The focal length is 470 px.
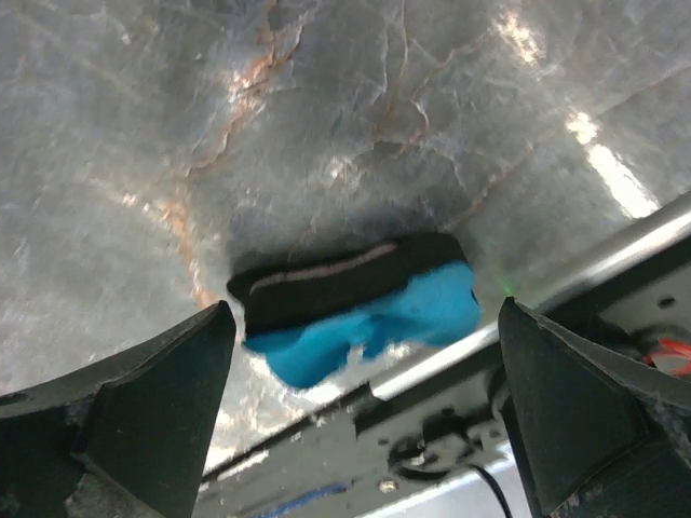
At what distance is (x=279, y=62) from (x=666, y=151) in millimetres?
111

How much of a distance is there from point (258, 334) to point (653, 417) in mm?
105

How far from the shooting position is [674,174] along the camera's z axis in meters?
0.134

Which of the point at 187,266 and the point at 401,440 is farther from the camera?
the point at 401,440

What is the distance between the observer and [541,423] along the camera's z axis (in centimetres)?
11.1

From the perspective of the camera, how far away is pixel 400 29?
104mm

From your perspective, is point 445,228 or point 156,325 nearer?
point 445,228

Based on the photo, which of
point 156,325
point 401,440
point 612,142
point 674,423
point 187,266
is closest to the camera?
point 674,423

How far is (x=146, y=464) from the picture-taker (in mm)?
93

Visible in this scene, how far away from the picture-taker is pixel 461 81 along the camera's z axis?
0.113 meters

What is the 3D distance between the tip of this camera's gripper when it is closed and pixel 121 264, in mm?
79

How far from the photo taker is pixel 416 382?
0.702 feet

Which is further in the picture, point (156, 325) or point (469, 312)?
point (156, 325)

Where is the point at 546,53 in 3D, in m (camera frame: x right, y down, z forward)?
(0.048, -0.049, 0.109)

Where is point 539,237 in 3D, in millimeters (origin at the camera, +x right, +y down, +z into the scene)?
(64, -7, 150)

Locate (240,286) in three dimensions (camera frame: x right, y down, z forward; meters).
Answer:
(-0.035, 0.009, 0.159)

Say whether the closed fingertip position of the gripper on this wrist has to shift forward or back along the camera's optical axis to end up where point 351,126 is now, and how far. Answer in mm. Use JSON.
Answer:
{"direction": "back", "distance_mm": 29}

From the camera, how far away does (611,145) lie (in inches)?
4.99

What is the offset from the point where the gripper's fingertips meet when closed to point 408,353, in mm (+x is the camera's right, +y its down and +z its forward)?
(20, 23, 47)

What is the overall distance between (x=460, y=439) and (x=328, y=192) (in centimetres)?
16.7

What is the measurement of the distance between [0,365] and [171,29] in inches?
6.09

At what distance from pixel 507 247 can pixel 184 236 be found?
10.3 cm

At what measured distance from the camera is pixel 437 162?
0.129 m

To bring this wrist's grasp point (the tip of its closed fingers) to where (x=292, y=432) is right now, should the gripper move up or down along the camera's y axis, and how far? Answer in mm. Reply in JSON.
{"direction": "down", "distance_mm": 72}

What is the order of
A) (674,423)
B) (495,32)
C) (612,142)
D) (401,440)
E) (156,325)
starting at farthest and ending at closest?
(401,440) > (156,325) > (612,142) > (495,32) > (674,423)

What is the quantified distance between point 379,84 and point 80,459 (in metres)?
0.096

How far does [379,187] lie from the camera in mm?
134
